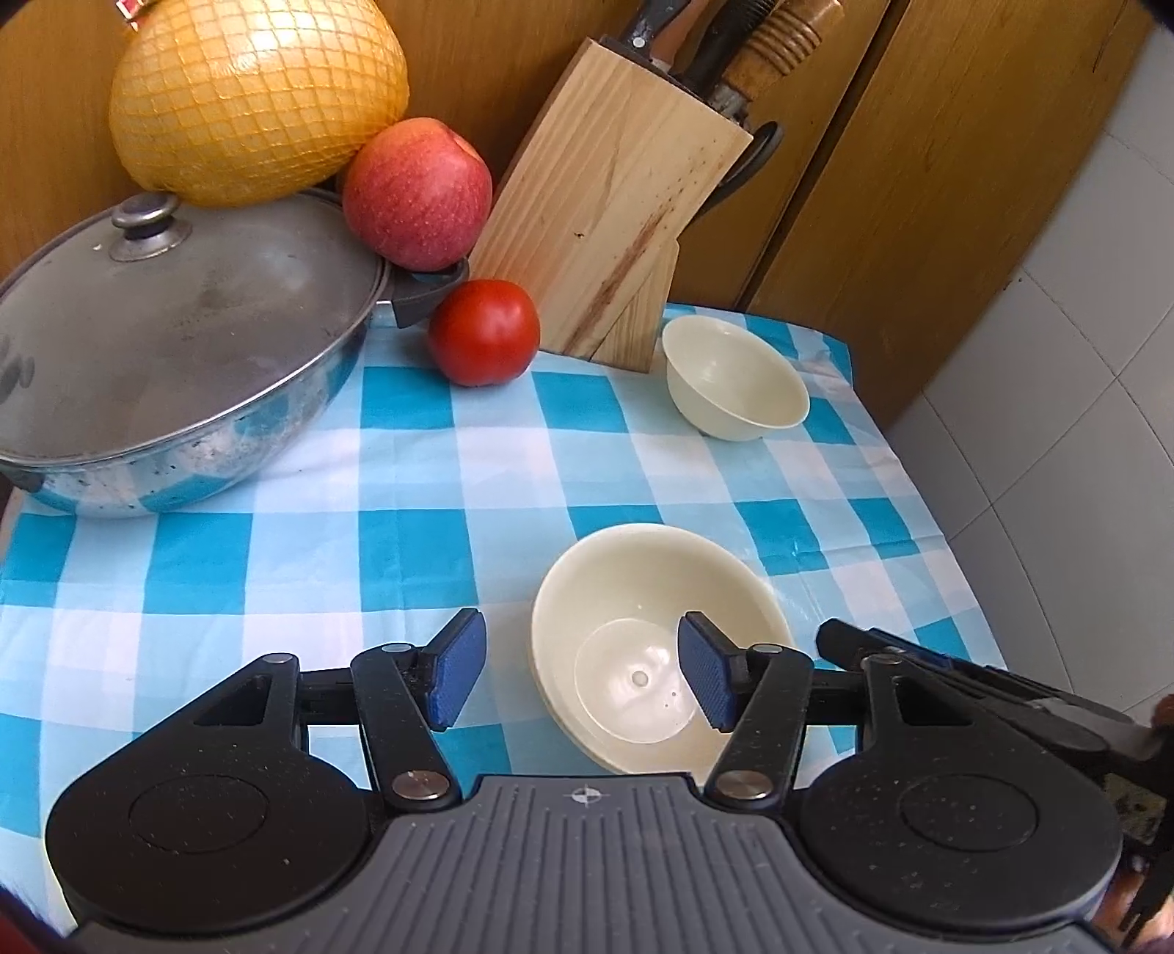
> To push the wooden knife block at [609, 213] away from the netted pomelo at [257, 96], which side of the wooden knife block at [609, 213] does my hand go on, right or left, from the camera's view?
left
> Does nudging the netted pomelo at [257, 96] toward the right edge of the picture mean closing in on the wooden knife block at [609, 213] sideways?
yes
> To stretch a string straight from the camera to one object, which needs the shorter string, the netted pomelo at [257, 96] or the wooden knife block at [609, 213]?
the netted pomelo
